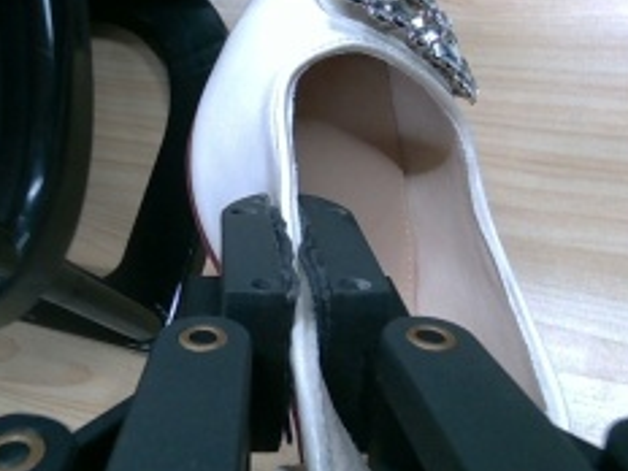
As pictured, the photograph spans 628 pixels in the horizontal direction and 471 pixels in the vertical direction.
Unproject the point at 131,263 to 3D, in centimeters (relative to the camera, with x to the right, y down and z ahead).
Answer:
(-8.8, 1.4, 27.5)

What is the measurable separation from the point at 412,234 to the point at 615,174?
0.117 m

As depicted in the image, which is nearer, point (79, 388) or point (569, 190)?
point (569, 190)

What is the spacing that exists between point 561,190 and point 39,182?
0.198 m

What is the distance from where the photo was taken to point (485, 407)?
0.064 metres

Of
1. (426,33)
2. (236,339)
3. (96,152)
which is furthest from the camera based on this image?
(96,152)

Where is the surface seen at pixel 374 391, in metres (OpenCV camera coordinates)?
(0.008, 0.021, 0.082)

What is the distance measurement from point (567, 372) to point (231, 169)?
154mm

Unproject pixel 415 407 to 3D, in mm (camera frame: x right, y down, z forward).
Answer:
(11, 18, 66)

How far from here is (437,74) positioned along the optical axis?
15.9 cm

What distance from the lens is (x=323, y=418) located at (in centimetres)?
8.2

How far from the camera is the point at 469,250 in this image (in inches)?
6.37

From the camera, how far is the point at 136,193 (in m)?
0.304

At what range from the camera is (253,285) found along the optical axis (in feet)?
0.267

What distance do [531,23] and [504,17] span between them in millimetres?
12

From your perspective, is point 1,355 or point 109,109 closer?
point 1,355

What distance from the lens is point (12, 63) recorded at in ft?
0.571

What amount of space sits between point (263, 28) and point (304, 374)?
0.091m

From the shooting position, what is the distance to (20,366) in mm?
284

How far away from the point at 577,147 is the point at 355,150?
12.3 cm

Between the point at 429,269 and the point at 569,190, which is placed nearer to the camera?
the point at 429,269

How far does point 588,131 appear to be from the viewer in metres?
0.255

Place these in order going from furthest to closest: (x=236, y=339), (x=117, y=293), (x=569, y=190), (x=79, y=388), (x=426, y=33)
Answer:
(x=79, y=388) > (x=569, y=190) > (x=117, y=293) > (x=426, y=33) > (x=236, y=339)
